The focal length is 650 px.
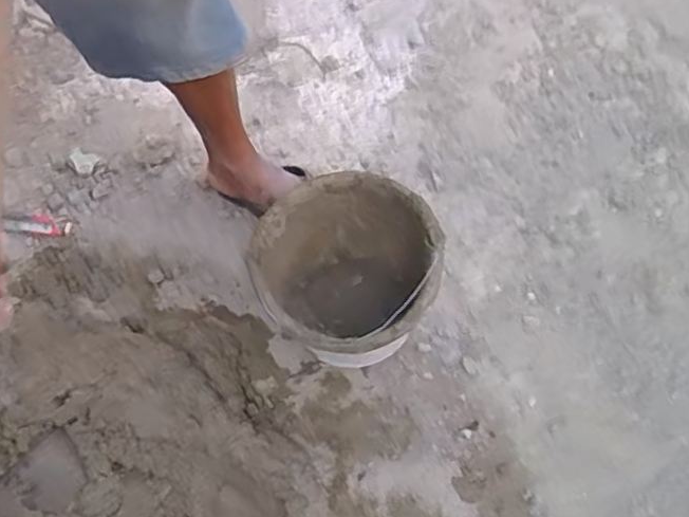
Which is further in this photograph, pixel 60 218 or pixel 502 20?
pixel 502 20

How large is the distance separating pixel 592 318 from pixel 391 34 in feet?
2.079

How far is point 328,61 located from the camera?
1173mm

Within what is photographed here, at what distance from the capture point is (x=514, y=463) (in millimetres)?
779

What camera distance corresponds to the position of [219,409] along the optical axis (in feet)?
2.534

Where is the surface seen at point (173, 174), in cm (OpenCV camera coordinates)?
(-27.2, -13.3, 103.5)

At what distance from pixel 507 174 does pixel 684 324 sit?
0.324 metres

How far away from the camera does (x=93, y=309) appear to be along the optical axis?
2.937 ft

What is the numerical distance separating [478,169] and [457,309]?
25.0cm

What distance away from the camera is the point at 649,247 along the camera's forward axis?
94.3cm

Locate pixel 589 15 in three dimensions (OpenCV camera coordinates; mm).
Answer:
(462, -459, 1246)

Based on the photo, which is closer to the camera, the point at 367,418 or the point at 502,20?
the point at 367,418

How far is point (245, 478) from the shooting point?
761 millimetres

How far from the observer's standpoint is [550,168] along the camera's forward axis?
103.4cm

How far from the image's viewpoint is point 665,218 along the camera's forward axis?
3.198 ft

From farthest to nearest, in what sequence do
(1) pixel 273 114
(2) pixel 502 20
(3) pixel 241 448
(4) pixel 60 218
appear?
(2) pixel 502 20 → (1) pixel 273 114 → (4) pixel 60 218 → (3) pixel 241 448

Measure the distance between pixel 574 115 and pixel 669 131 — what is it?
14.9 cm

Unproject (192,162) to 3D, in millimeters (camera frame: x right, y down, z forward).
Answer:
(-243, -154, 1044)

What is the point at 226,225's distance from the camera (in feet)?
3.219

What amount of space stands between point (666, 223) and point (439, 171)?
340 millimetres

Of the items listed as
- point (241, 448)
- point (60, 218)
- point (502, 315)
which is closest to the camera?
point (241, 448)

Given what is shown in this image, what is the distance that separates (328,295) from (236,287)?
13.1 centimetres

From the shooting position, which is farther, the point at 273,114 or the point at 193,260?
the point at 273,114
